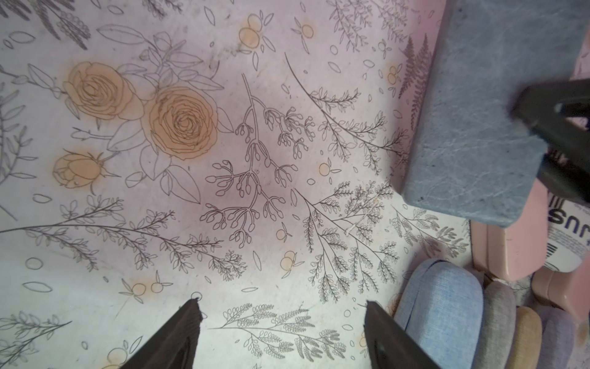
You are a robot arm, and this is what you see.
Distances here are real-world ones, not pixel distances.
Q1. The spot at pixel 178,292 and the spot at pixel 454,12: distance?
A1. ~24 centimetres

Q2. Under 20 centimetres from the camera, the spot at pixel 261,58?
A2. yes

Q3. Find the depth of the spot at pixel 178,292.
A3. The spot at pixel 178,292 sits about 13 centimetres away.

